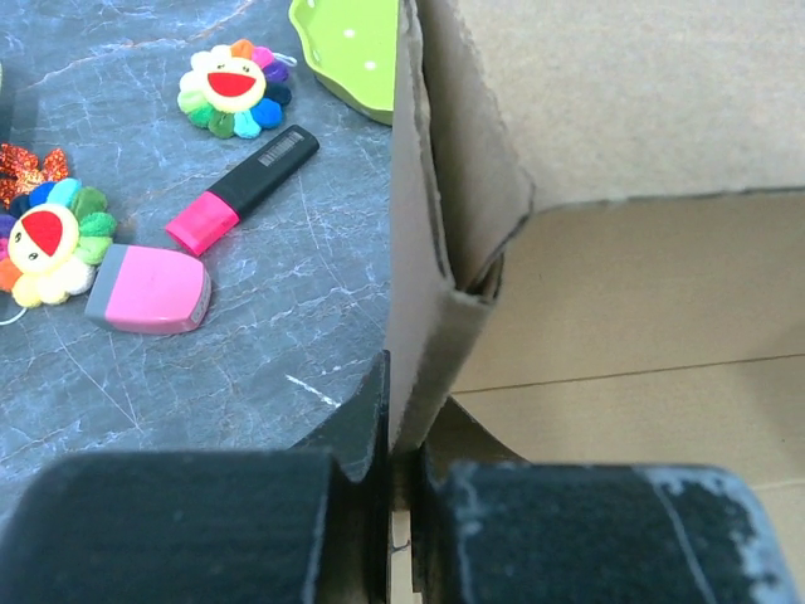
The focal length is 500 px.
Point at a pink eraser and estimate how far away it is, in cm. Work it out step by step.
Pixel: (149, 290)
Opposite edges: (143, 332), (155, 248)
Size in the image = sqrt((155 - 143)^2 + (332 - 248)^2) = 85 px
Physical size ≈ 4.4 cm
Depth = focal length * physical size / size in the image = 500 * 4.4 / 85 = 25.9 cm
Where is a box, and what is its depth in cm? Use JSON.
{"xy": [599, 162], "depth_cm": 5.6}
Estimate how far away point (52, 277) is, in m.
0.25
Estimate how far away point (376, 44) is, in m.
0.35
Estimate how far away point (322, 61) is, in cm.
33.4
